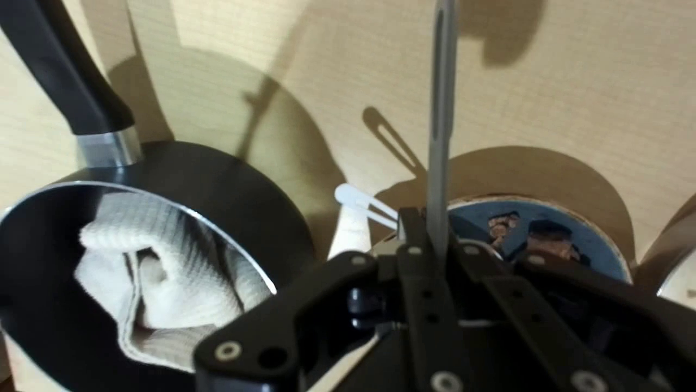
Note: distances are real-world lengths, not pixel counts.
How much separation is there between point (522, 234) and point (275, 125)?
18.9 centimetres

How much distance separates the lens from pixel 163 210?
247mm

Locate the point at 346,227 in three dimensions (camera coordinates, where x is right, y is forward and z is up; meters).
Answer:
(-0.003, 0.309, -0.024)

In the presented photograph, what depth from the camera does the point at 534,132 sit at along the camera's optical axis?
10.32 inches

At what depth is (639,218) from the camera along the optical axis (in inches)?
10.88

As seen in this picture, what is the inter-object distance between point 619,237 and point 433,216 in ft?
0.690

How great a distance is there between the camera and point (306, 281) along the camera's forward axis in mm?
111

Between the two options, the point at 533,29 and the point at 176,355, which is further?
the point at 176,355

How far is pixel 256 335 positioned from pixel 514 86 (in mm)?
228

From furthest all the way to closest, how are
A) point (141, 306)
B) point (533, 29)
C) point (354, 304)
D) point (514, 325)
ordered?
point (141, 306)
point (533, 29)
point (354, 304)
point (514, 325)

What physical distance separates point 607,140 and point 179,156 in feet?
0.913

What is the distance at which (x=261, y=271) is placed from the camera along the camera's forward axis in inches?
9.03

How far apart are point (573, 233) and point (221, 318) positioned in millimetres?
247

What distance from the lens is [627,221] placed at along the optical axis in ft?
0.912

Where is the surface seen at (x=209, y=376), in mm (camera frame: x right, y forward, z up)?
(-28, 78, -35)

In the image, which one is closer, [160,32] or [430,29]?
[430,29]

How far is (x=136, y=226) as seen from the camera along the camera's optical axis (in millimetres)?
236

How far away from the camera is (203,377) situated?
0.078m

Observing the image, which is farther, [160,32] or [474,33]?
[160,32]

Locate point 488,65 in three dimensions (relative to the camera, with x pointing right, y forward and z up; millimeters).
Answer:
(86, 249, 82)

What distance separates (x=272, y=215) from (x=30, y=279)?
20.3 cm

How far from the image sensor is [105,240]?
9.44 inches

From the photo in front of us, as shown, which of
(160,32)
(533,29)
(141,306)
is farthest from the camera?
(141,306)
